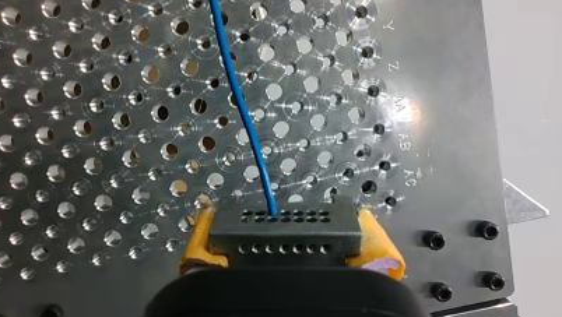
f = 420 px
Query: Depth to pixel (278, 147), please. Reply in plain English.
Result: Along the camera's viewing axis, pixel (278, 147) is 22.1 cm out.
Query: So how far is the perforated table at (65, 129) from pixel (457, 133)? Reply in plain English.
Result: A string stretched from the perforated table at (65, 129) to pixel (457, 133) would measure 20.4 cm.
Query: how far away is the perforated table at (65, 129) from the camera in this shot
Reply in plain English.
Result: The perforated table at (65, 129) sits 21.6 cm from the camera.
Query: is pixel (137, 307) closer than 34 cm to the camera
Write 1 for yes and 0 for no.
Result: 1
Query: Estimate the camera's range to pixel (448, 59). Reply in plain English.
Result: Along the camera's viewing axis, pixel (448, 59) is 21.9 cm out.
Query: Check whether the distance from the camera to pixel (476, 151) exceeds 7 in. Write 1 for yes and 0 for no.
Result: 1
